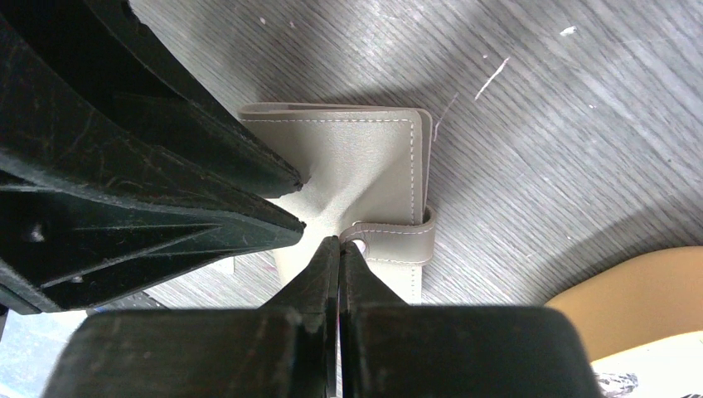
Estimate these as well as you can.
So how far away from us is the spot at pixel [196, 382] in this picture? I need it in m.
0.030 m.

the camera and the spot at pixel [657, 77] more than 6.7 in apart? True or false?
False.

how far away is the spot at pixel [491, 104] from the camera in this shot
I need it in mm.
127 mm.

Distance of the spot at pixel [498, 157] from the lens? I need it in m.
0.137 m.

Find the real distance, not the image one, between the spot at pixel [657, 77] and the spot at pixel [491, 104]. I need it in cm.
4.8 cm.

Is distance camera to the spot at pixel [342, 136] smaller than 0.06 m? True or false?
False.

